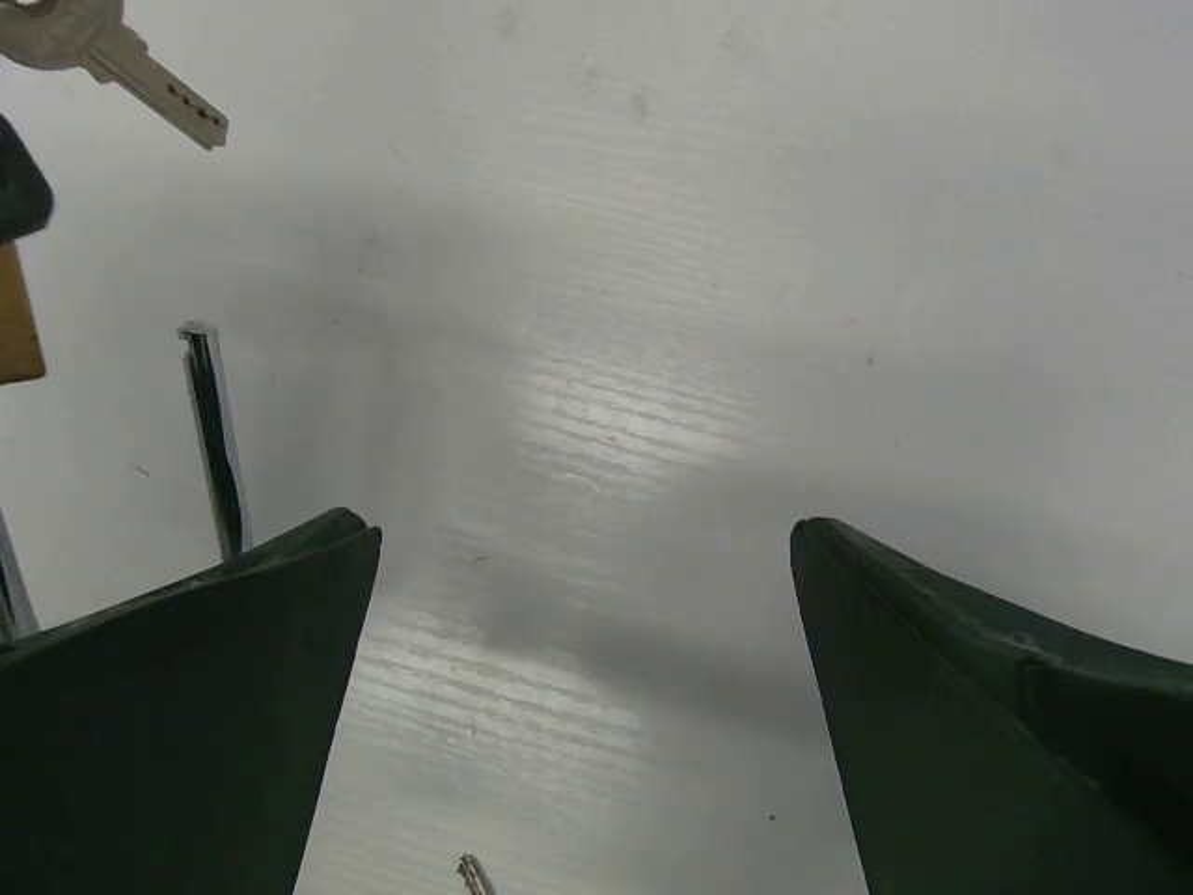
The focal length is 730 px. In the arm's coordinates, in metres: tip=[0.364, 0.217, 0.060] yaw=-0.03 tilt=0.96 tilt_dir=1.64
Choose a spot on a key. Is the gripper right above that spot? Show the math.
Key: at (47, 36)
Where the gripper would land: (607, 527)
Gap right in the picture ≈ -0.062 m
Gap up in the picture ≈ 0.068 m
Picture right, in the arm's axes = (cos(yaw), sin(yaw)) = (cos(-0.03), sin(-0.03)) = (1.000, -0.030)
Picture up, in the arm's axes = (-sin(yaw), cos(yaw)) = (0.030, 1.000)
Move = gap right × picture right + gap up × picture up = -0.062 × (1.000, -0.030) + 0.068 × (0.030, 1.000) = (-0.060, 0.070) m
Target = tip + move = (0.364, 0.217) + (-0.060, 0.070) = (0.304, 0.287) m
Distance to move = √((-0.060)² + 0.070²) = 0.092 m
Lined up (within 0.02 m)? 0.092 ≥ 0.02, so no
